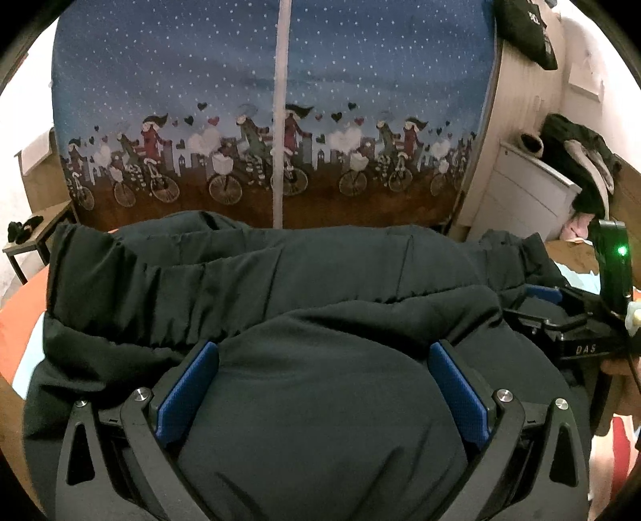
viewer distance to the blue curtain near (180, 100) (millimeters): 417
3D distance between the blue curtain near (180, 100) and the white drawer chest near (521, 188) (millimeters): 1221
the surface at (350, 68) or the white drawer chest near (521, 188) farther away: white drawer chest near (521, 188)
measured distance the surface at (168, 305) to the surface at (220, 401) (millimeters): 83
